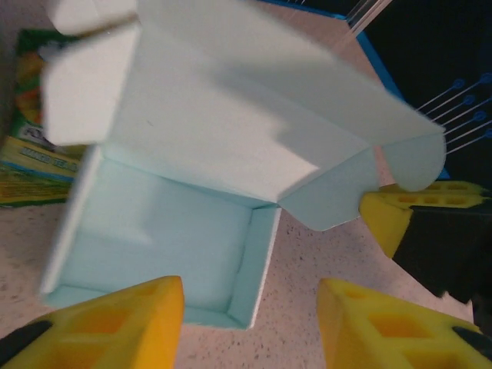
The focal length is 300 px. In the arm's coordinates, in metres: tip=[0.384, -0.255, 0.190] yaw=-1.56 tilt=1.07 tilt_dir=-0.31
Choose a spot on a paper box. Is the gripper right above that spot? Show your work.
Paper box: at (221, 119)
Going straight down, the gripper lands at: (134, 326)
Gap right in the image: about 0.001 m
Gap up in the image: about 0.099 m
Image right, in the arm's axes = (cos(yaw), sin(yaw)) = (cos(-1.56), sin(-1.56)) = (0.011, -1.000)
Image up, in the arm's axes = (-sin(yaw), cos(yaw)) = (1.000, 0.011)
Move = gap right * image right + gap up * image up = 0.001 * (0.011, -1.000) + 0.099 * (1.000, 0.011) = (0.099, 0.000) m
New position = tip + move = (0.384, -0.255) + (0.099, 0.000) = (0.483, -0.255) m
Length of the move = sqrt(0.099^2 + 0.000^2) = 0.099 m
Lined up (within 0.02 m)? 0.099 >= 0.02, so no
